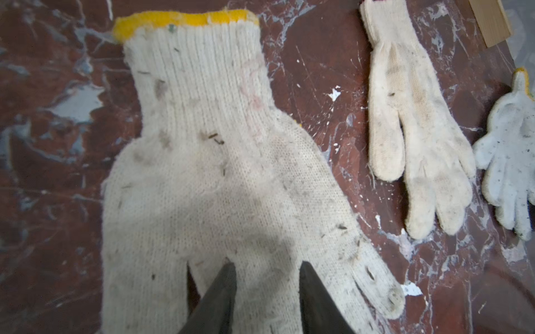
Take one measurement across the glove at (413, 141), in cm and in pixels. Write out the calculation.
Physical size: about 17.5 cm
Opposite edges: (372, 50), (455, 233)
Size in pixels = sqrt((455 - 372)^2 + (233 - 50)^2) = 201 px
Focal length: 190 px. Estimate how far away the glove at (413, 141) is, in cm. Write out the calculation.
Depth = focal length * physical size / size in pixels = 190 * 17.5 / 201 = 16.5 cm
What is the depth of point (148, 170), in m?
0.088
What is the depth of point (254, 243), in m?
0.100
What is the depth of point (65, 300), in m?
0.077
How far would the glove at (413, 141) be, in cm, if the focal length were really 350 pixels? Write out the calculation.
Depth = focal length * physical size / size in pixels = 350 * 17.5 / 201 = 30.5 cm
